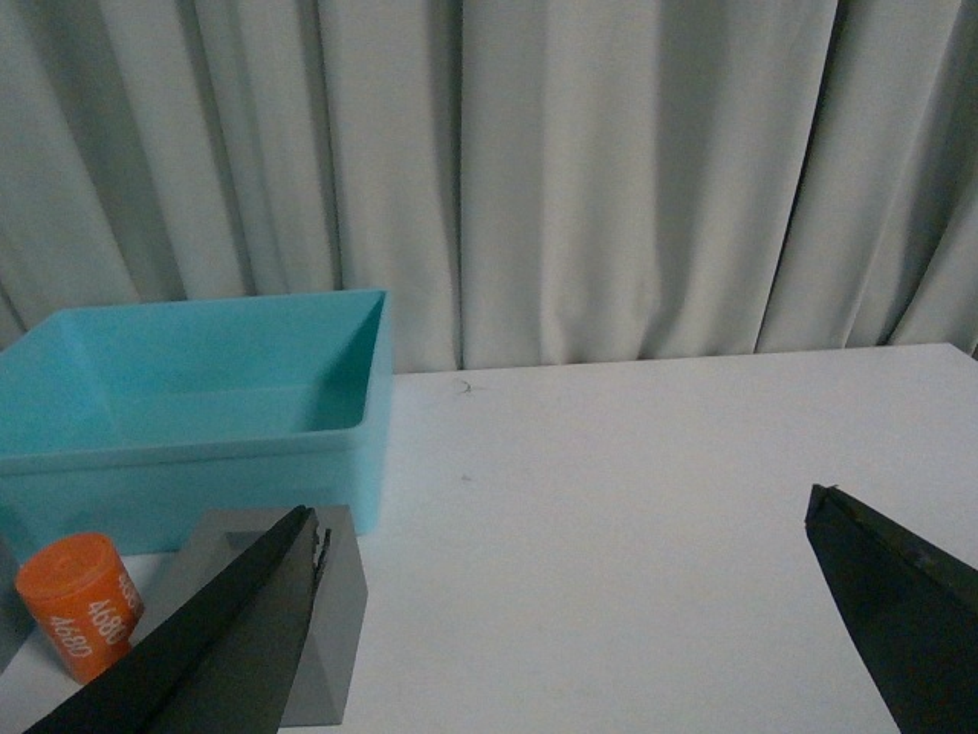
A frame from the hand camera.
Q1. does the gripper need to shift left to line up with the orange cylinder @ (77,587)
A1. yes

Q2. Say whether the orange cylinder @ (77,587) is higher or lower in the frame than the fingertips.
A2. The orange cylinder @ (77,587) is lower in the frame.

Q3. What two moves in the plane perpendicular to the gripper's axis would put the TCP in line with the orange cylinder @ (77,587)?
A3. You'd move 8.9 in to the left and 7.4 in down.

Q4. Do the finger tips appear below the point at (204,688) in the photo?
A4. No.

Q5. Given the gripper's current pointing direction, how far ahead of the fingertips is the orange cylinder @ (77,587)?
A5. Close to 5.6 in.

